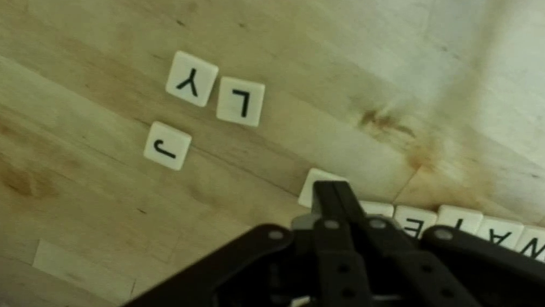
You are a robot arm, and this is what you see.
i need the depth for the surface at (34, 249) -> In camera coordinates, the surface at (34, 249) has a depth of 0.221 m.
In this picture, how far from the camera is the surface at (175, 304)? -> By my estimate, the surface at (175, 304) is 0.089 m from the camera.
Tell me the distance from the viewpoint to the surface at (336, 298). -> The surface at (336, 298) appears at a camera distance of 0.086 m.
